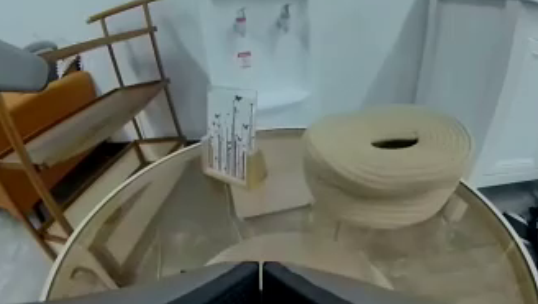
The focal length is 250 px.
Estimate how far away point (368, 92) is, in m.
1.02
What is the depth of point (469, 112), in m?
0.66
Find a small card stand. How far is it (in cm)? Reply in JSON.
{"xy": [230, 137], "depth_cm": 36.4}
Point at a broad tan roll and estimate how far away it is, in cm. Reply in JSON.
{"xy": [391, 160], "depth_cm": 24.4}
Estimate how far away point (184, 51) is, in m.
1.02
